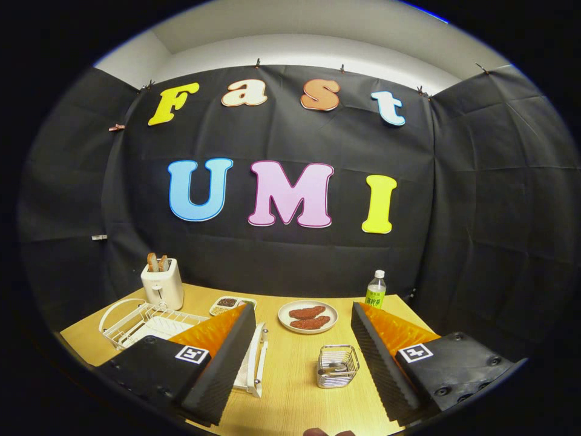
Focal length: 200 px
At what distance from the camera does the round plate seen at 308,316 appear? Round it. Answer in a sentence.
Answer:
The z-distance from the camera to the round plate seen at 308,316 is 22 in.
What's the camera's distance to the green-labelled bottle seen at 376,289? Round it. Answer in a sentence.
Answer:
The green-labelled bottle seen at 376,289 is at a depth of 20 in.
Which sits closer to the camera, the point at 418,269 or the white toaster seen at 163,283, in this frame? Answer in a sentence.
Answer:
Between the point at 418,269 and the white toaster seen at 163,283, the one closer to the camera is the white toaster seen at 163,283.
